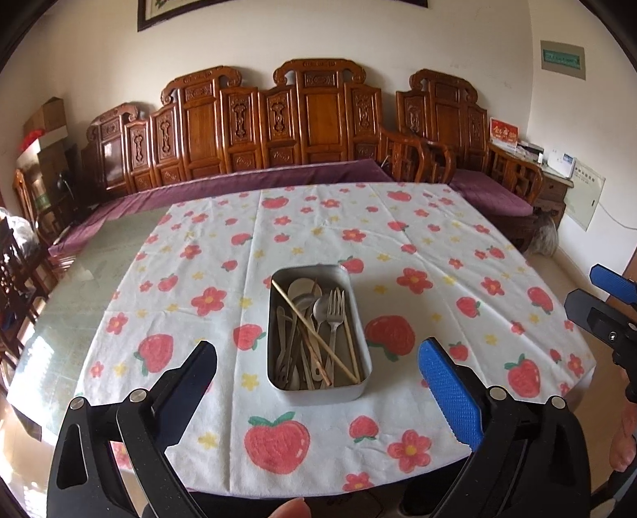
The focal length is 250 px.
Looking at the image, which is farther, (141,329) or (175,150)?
(175,150)

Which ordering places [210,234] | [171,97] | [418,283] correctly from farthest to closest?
[171,97], [210,234], [418,283]

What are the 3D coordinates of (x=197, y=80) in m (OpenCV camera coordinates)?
(-0.697, -1.046, 1.060)

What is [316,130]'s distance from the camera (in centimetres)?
128.7

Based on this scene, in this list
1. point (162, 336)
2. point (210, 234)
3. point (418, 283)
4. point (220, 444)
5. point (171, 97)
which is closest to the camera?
point (220, 444)

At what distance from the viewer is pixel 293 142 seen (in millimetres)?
1304

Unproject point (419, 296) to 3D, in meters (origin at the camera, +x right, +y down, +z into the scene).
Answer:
(0.179, 0.065, 0.418)

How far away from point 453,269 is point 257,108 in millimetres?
1295

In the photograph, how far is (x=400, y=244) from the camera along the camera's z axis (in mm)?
541

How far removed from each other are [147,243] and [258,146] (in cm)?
93.1

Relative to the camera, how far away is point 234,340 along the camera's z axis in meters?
0.357

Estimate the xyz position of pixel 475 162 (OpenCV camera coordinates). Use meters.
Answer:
(1.067, -0.670, 1.382)

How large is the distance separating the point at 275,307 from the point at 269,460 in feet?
0.742

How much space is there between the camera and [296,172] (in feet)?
4.014

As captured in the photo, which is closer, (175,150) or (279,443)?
(279,443)

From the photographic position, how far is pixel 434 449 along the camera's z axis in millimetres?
215

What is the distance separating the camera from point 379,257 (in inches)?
19.92

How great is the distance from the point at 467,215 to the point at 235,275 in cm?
66.7

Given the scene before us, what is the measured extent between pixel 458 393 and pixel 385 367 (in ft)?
0.884

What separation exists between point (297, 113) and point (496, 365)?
141.5cm

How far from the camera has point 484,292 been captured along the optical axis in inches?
16.41

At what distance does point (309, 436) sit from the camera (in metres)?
0.244

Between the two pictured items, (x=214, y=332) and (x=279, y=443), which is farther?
(x=214, y=332)
